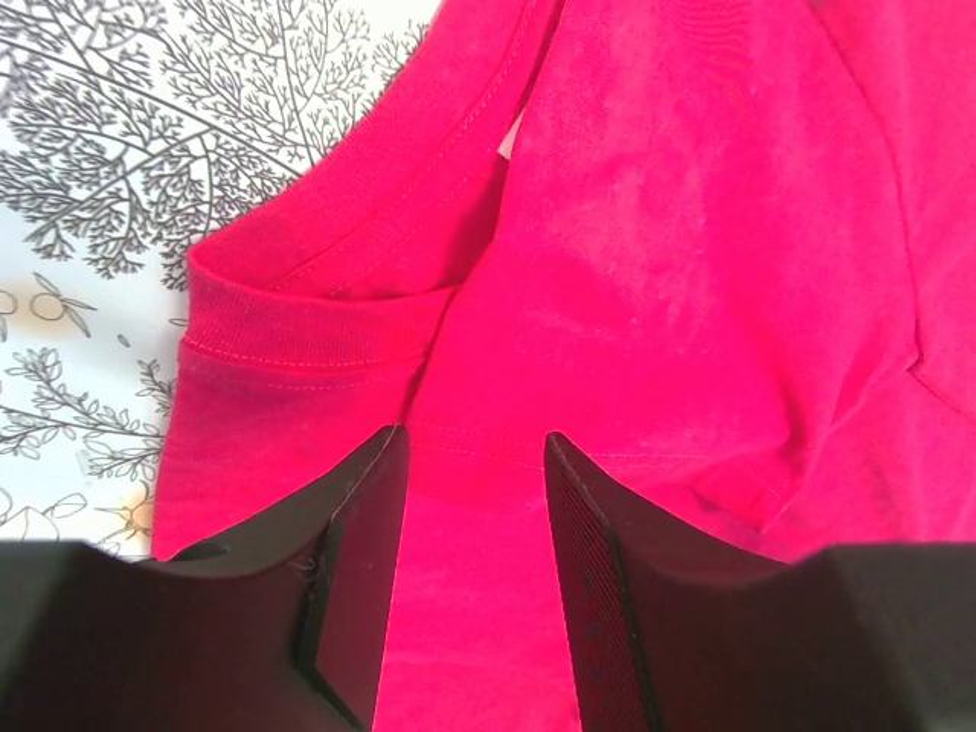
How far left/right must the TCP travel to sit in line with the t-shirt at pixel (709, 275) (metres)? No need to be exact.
Roughly 0.08 metres right.
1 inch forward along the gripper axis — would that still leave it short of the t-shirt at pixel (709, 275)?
Yes.
